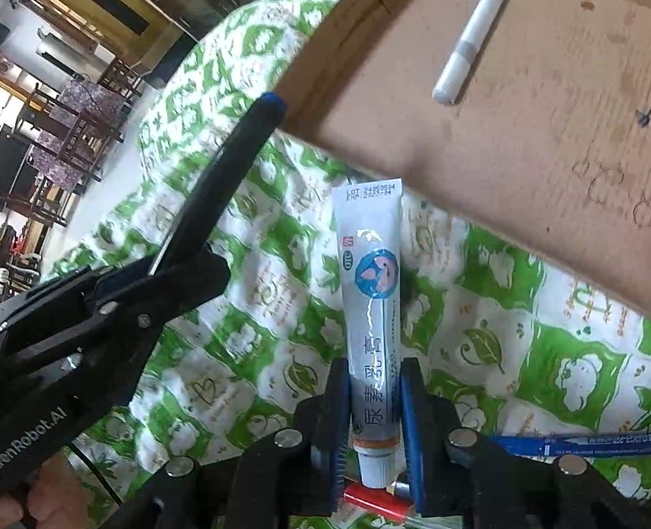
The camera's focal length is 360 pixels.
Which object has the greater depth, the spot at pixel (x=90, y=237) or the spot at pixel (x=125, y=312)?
the spot at pixel (x=90, y=237)
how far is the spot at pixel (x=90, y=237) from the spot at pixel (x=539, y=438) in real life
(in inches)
about 12.3 in
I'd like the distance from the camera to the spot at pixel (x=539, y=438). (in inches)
about 4.6 in
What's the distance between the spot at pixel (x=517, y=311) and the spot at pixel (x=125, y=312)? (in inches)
about 6.1 in
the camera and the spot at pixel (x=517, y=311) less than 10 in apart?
yes
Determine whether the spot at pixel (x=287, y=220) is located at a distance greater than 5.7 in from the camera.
yes
